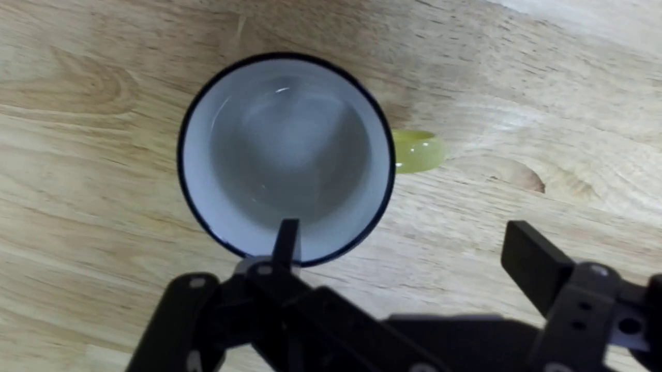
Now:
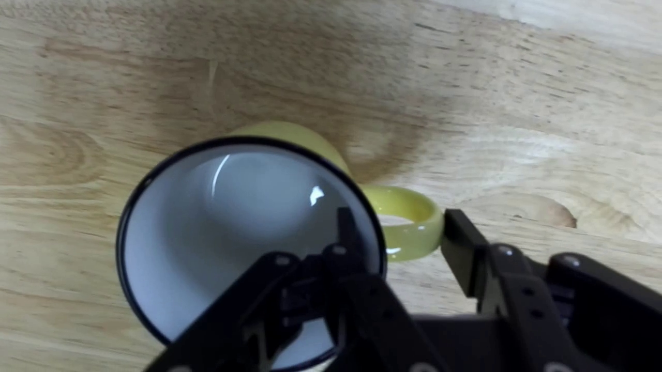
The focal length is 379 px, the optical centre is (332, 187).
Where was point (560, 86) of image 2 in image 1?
[534, 64]
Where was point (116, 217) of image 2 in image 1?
[140, 147]
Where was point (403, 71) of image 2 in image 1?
[402, 39]
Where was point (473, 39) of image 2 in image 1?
[463, 17]
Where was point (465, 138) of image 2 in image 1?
[452, 103]
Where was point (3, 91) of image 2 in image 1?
[60, 26]
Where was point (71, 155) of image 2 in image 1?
[110, 87]
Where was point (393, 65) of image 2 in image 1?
[395, 33]
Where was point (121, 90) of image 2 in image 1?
[161, 34]
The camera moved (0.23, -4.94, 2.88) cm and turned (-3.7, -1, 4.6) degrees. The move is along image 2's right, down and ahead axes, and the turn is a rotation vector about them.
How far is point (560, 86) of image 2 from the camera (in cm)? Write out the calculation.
Match in image 1: (534, 64)
Lens distortion: small
With the camera's turn undone = (534, 64) rotated by (3.7, 1, -4.6) degrees = (536, 18)
Disparity in y = 18 − 86 = -68 px
Pixels from centre = 18 − 187 = -169 px
Depth = (focal length × move down − pixels from centre × move ahead) / disparity = (379 × (-4.94) − (-169) × 2.88) / (-68) = (-1872.26 − (-486.72)) / (-68) = -1385.54 / (-68) = 20.4 cm
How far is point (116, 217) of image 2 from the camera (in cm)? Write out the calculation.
Match in image 1: (140, 147)
Lens distortion: small
With the camera's turn undone = (140, 147) rotated by (3.7, 1, -4.6) degrees = (143, 138)
Disparity in y = 138 − 217 = -79 px
Pixels from centre = 138 − 187 = -49 px
Depth = (focal length × move down − pixels from centre × move ahead) / disparity = (379 × (-4.94) − (-49) × 2.88) / (-79) = (-1872.26 − (-141.12)) / (-79) = -1731.14 / (-79) = 21.9 cm
